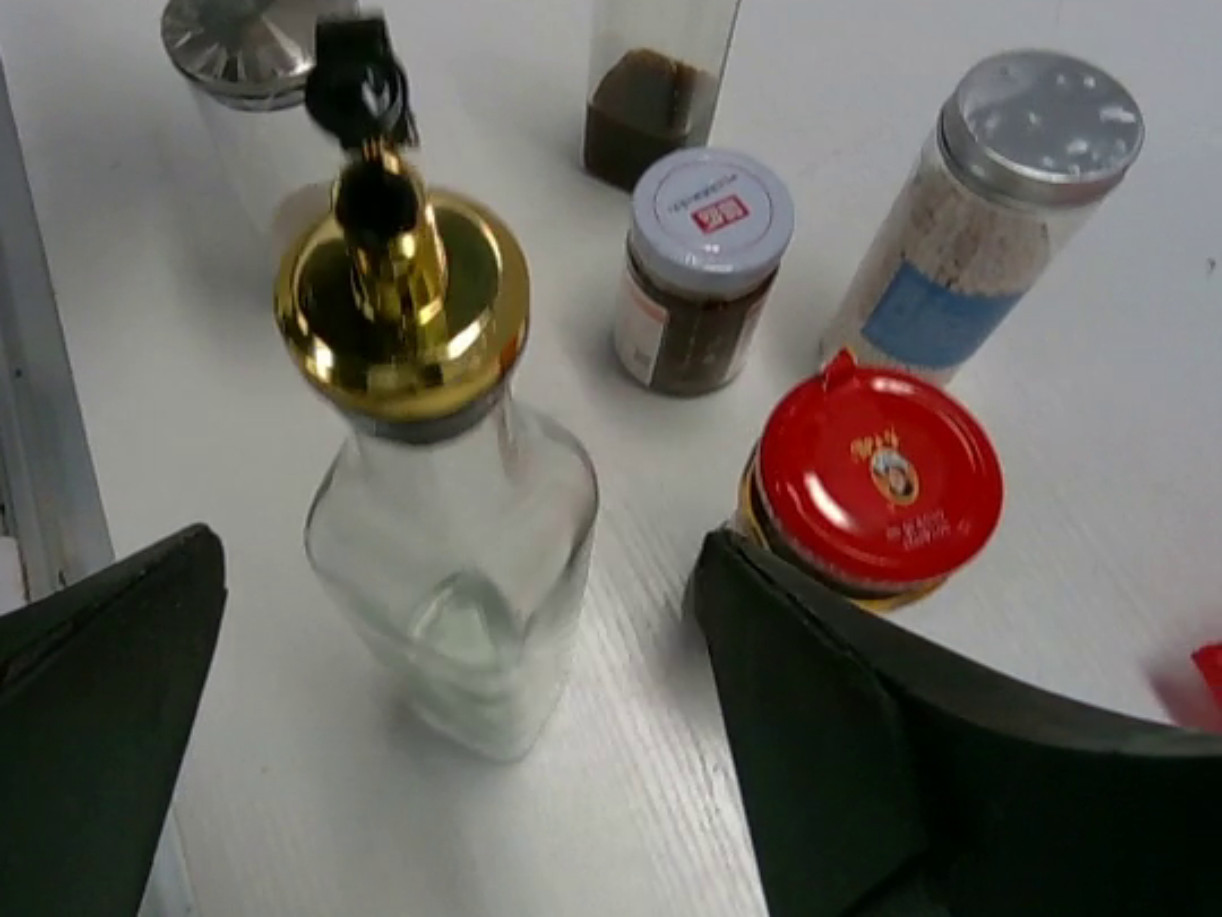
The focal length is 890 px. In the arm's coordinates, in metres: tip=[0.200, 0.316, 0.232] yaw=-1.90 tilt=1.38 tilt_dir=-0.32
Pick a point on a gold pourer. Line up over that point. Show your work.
Gold pourer: at (403, 288)
Going straight down, the gripper lands at: (461, 549)
Offset right in the image ≈ -0.002 m
Offset up in the image ≈ 0.010 m
Image right, in the arm's axes = (cos(yaw), sin(yaw)) = (cos(-1.90), sin(-1.90)) = (-0.323, -0.946)
Image up, in the arm's axes = (-sin(yaw), cos(yaw)) = (0.946, -0.323)
Move = offset right × image right + offset up × image up = -0.002 × (-0.323, -0.946) + 0.010 × (0.946, -0.323) = (0.010, -0.001) m
Goal = tip + move = (0.200, 0.316) + (0.010, -0.001) = (0.210, 0.315) m
Length of the move = √(0.010² + (-0.001)²) = 0.010 m
Already lined up (within 0.02 m)? 0.010 < 0.02, so yes
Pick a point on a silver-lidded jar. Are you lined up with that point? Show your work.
Silver-lidded jar: at (1033, 141)
Going straight down, the gripper lands at: (461, 549)
Offset right in the image ≈ 0.168 m
Offset up in the image ≈ 0.159 m
Image right, in the arm's axes = (cos(yaw), sin(yaw)) = (cos(-1.90), sin(-1.90)) = (-0.323, -0.946)
Image up, in the arm's axes = (-sin(yaw), cos(yaw)) = (0.946, -0.323)
Move = offset right × image right + offset up × image up = 0.168 × (-0.323, -0.946) + 0.159 × (0.946, -0.323) = (0.096, -0.210) m
Goal = tip + move = (0.200, 0.316) + (0.096, -0.210) = (0.296, 0.106) m
Length of the move = √(0.096² + (-0.210)²) = 0.231 m
Lined up (within 0.02 m)? 0.231 ≥ 0.02, so no
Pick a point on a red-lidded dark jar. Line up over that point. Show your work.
Red-lidded dark jar: at (872, 487)
Going straight down, the gripper lands at: (461, 549)
Offset right in the image ≈ 0.102 m
Offset up in the image ≈ 0.048 m
Image right, in the arm's axes = (cos(yaw), sin(yaw)) = (cos(-1.90), sin(-1.90)) = (-0.323, -0.946)
Image up, in the arm's axes = (-sin(yaw), cos(yaw)) = (0.946, -0.323)
Move = offset right × image right + offset up × image up = 0.102 × (-0.323, -0.946) + 0.048 × (0.946, -0.323) = (0.012, -0.112) m
Goal = tip + move = (0.200, 0.316) + (0.012, -0.112) = (0.212, 0.204) m
Length of the move = √(0.012² + (-0.112)²) = 0.113 m
Already lined up (within 0.02 m)? 0.113 ≥ 0.02, so no
